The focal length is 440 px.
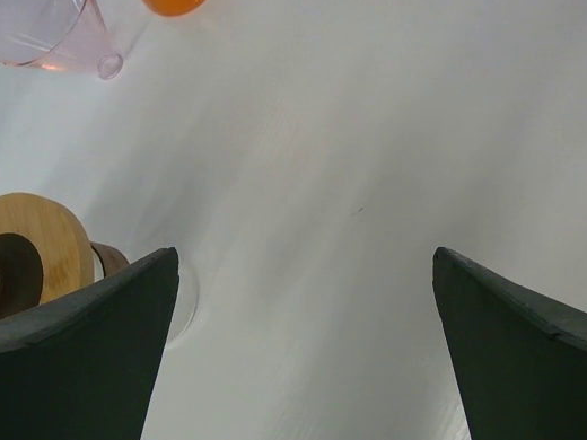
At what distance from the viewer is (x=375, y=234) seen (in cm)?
34.3

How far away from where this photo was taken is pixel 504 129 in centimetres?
32.9

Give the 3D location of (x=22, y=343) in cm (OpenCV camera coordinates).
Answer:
(-4.4, 2.0, 7.3)

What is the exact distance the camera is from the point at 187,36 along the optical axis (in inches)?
17.83

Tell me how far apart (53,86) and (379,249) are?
41.2cm

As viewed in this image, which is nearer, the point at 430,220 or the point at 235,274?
the point at 430,220

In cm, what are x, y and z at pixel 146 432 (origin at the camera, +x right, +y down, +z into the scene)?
(-12.0, 17.3, 36.6)

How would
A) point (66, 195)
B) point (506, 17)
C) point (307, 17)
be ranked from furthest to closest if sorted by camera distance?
point (66, 195), point (307, 17), point (506, 17)

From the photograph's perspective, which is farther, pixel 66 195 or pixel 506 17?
pixel 66 195

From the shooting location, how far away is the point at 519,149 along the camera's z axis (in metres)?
0.322

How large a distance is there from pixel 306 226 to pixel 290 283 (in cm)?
4.8

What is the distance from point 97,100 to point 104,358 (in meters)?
0.437

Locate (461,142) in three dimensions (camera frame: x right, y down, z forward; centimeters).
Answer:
(13.0, -6.0, 33.7)

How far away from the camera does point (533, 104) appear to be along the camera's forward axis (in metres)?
0.326

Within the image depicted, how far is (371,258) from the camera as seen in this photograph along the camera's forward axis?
1.111 ft

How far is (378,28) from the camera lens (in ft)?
1.260

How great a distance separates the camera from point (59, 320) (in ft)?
0.286

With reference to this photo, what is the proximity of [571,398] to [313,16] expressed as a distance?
15.95 inches

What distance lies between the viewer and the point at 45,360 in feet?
0.253

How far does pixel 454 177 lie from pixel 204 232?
0.700 ft

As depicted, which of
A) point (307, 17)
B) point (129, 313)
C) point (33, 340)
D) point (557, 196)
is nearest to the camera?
point (33, 340)

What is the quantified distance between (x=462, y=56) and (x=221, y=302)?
0.931 feet
